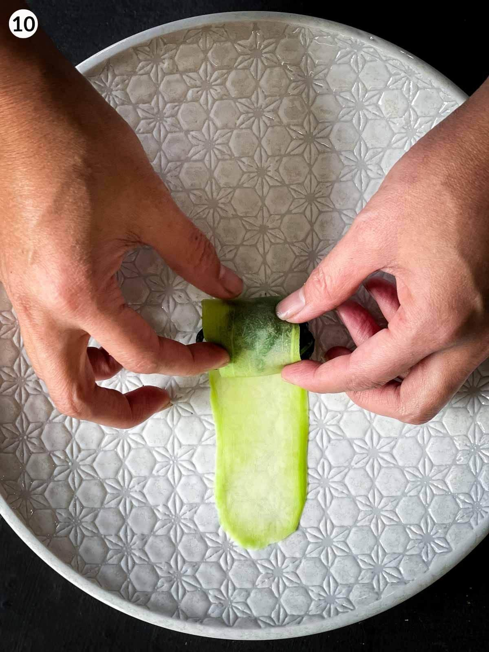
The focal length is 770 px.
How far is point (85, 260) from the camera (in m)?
0.321
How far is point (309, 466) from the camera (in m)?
0.386
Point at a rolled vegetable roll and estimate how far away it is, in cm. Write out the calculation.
Location: (257, 422)
Edges: (249, 300), (265, 545)
Size in pixels = √((265 - 249)² + (545 - 300)²) = 246 px
True size ≈ 12.3 cm
Depth = focal length · true size / size in pixels = 770 · 12.3 / 246 = 38.5 cm
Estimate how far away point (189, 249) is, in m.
0.343
